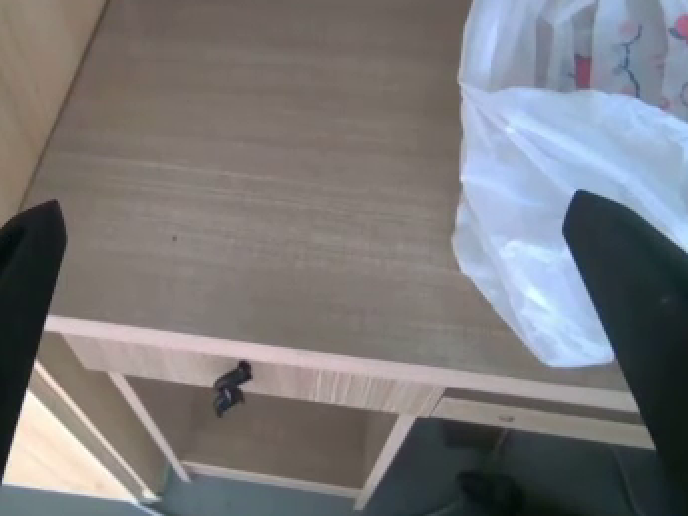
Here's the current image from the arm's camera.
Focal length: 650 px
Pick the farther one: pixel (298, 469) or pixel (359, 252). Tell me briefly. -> Farther: pixel (298, 469)
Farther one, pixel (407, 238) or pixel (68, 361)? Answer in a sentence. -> Pixel (68, 361) is more distant.
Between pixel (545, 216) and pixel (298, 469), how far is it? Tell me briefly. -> Around 648 millimetres, point to point.
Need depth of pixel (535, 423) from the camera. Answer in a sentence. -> It's 525 millimetres away.
